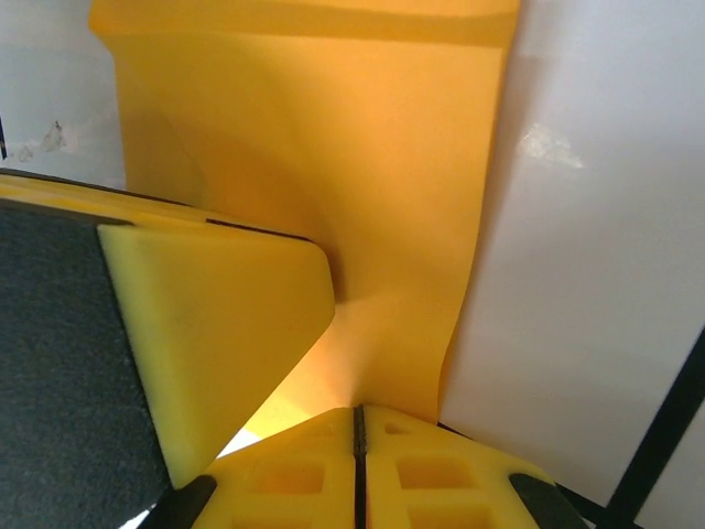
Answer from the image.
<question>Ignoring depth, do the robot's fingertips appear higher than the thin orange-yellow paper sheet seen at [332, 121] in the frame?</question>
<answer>No.</answer>
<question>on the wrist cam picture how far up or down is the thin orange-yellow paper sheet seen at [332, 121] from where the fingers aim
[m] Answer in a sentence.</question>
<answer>Viewed through the wrist-mounted camera, the thin orange-yellow paper sheet seen at [332, 121] is displaced vertically from the gripper's boresight by 0.061m up.</answer>
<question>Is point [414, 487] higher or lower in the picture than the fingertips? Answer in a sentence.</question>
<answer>Point [414, 487] is lower in the picture.</answer>
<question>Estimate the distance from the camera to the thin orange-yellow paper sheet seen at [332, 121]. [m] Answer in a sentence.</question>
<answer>The thin orange-yellow paper sheet seen at [332, 121] appears at a camera distance of 0.078m.</answer>
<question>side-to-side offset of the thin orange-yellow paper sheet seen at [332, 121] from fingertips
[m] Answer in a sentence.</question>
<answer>Relative to the jaws, the side-to-side position of the thin orange-yellow paper sheet seen at [332, 121] is 0.006m to the left.</answer>
